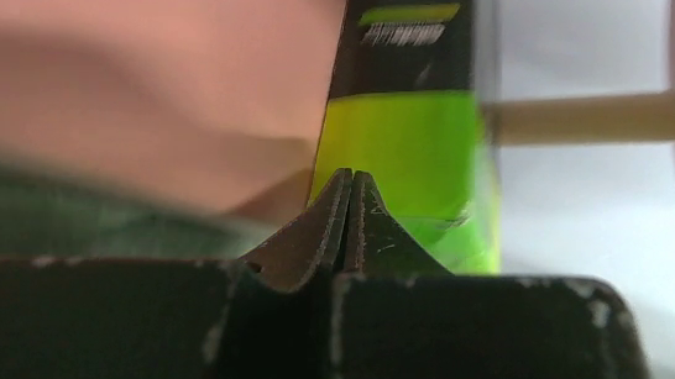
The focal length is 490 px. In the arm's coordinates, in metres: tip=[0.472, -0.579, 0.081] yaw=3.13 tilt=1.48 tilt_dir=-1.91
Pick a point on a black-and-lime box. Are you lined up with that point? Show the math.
Black-and-lime box: pixel (413, 109)
Where the gripper would land if lowered vertically: (273, 186)
Error right in the image ≈ 0.028 m
Error up in the image ≈ 0.033 m
Image right, in the arm's axes = (cos(yaw), sin(yaw)) = (cos(3.13), sin(3.13)) = (-1.000, 0.012)
Image up, in the arm's axes = (-sin(yaw), cos(yaw)) = (-0.012, -1.000)
Move = error right · image right + error up · image up = 0.028 · (-1.000, 0.012) + 0.033 · (-0.012, -1.000) = (-0.028, -0.033) m
Target = tip + move = (0.472, -0.579) + (-0.028, -0.033) = (0.444, -0.612) m
Length of the move = √((-0.028)² + (-0.033)²) = 0.043 m
Lined up (within 0.02 m)? 0.043 ≥ 0.02, so no
